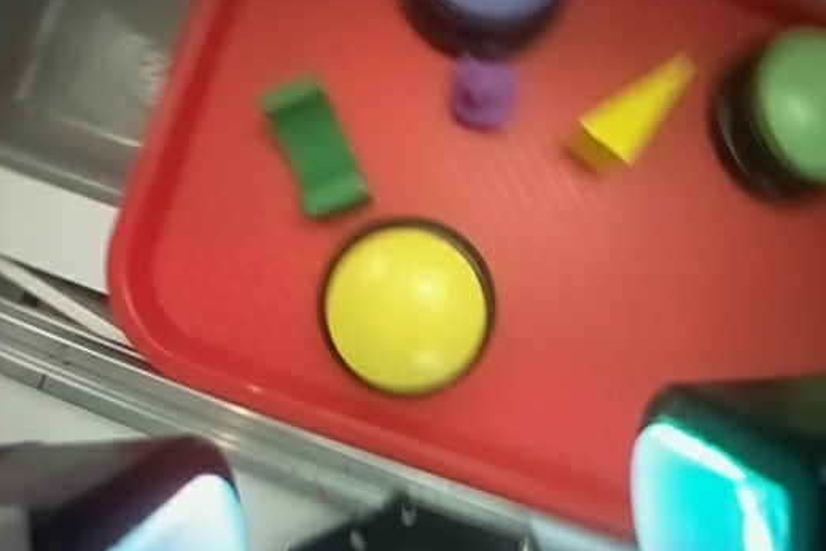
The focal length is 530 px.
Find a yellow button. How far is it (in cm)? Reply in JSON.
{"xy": [408, 290], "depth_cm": 23.0}
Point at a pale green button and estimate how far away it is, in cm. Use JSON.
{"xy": [817, 102], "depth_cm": 23.8}
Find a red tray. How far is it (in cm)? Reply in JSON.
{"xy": [645, 277], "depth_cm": 26.7}
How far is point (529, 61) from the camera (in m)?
0.265
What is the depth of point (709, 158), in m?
0.268
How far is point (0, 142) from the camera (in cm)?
26.4
